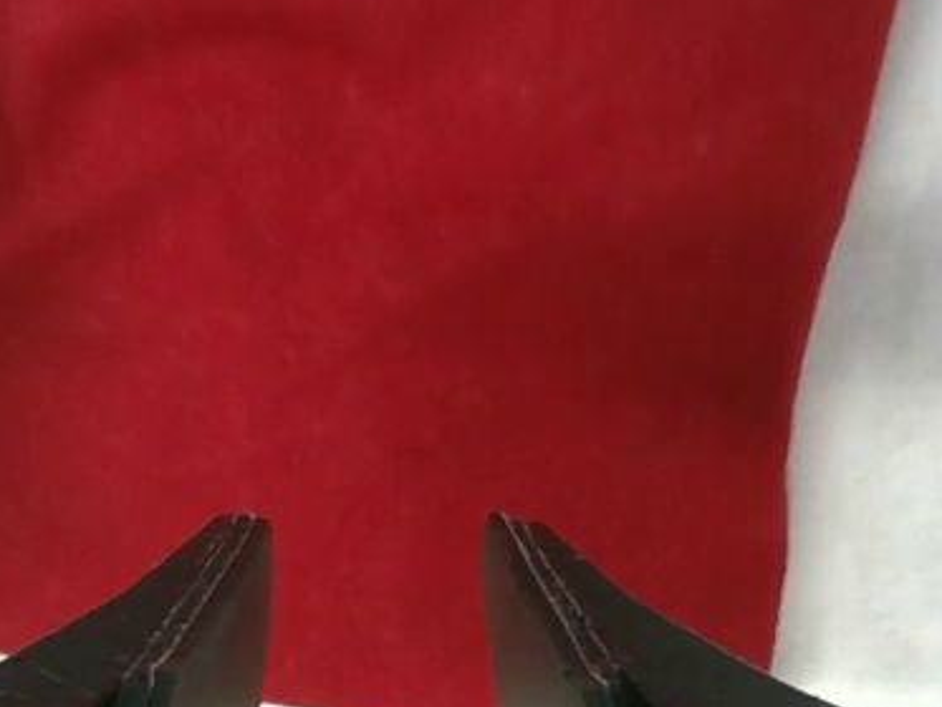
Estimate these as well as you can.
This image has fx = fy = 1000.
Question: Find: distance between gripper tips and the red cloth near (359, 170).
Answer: It measures 7.8 centimeters.

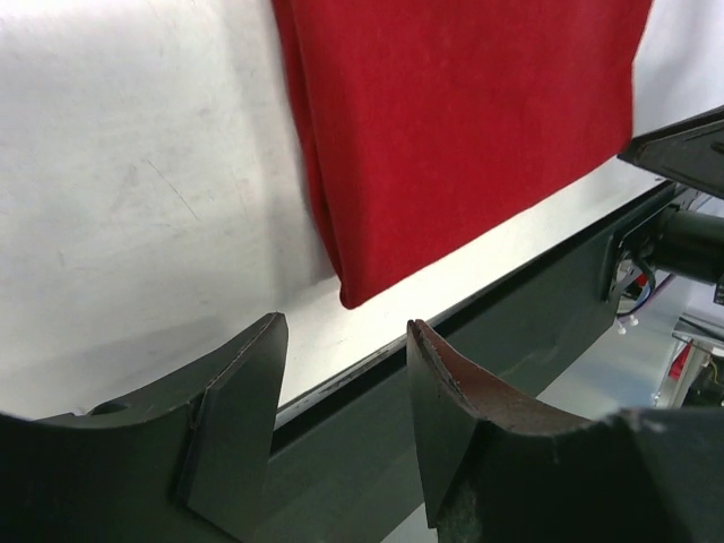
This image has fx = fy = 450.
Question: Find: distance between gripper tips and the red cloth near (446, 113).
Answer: It measures 9.0 centimeters.

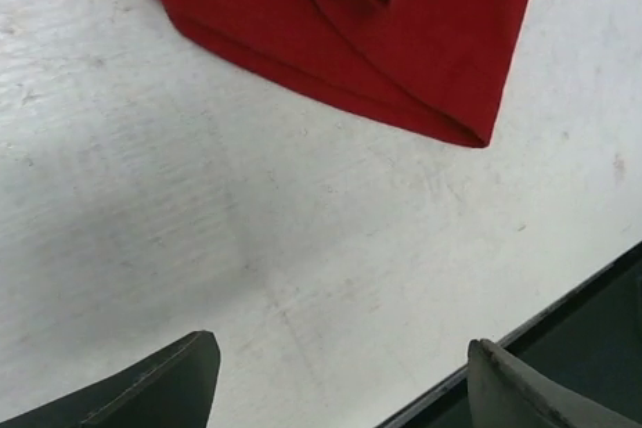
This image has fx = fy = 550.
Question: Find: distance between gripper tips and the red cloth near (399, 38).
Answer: It measures 14.5 centimeters.

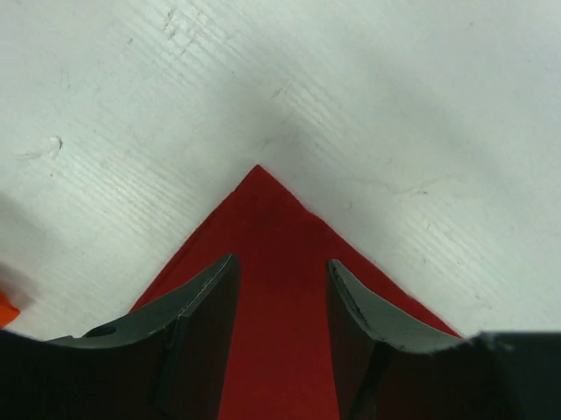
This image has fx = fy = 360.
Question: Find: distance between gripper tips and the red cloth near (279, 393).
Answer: It measures 10.8 centimeters.

